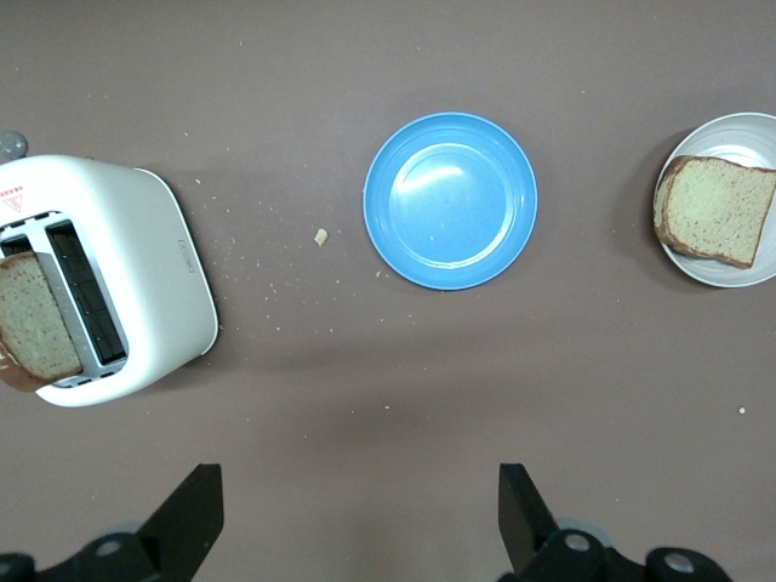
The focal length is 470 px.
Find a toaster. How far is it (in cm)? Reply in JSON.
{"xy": [103, 224], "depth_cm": 40.1}
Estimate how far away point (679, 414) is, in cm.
59.3
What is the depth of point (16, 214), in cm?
39.4
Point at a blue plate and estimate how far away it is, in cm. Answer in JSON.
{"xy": [451, 199], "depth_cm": 54.5}
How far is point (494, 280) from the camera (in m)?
0.567
